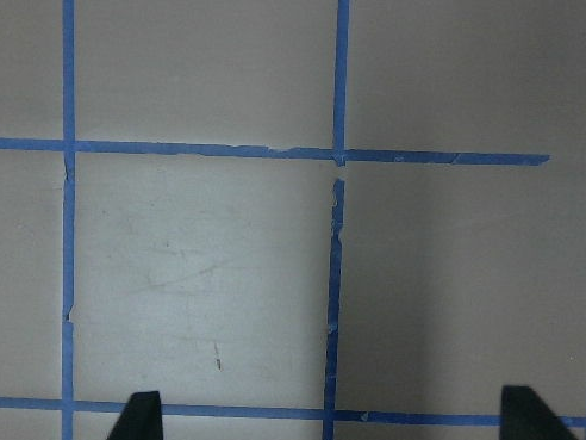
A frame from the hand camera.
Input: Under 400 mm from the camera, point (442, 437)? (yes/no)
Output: No.
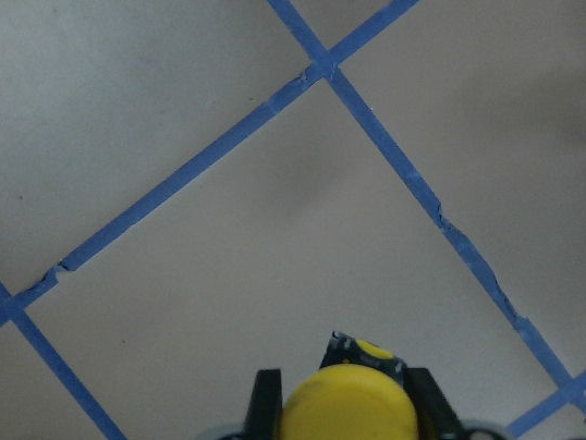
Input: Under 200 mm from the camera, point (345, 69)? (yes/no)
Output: No.
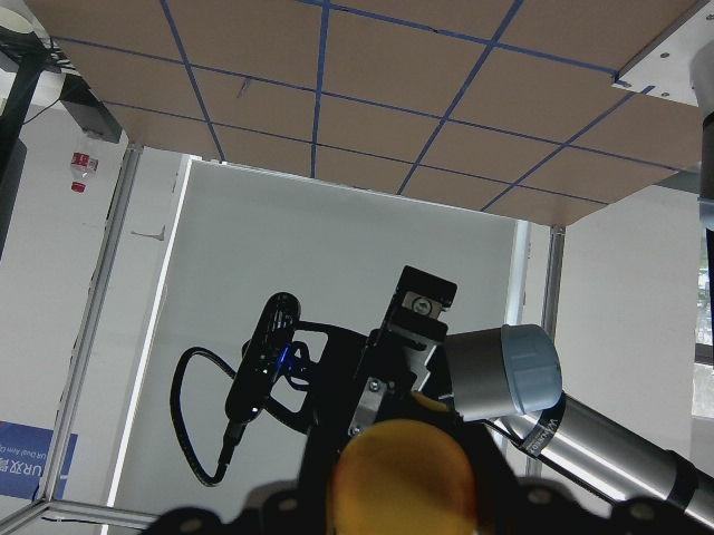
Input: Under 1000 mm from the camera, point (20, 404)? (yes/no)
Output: No.
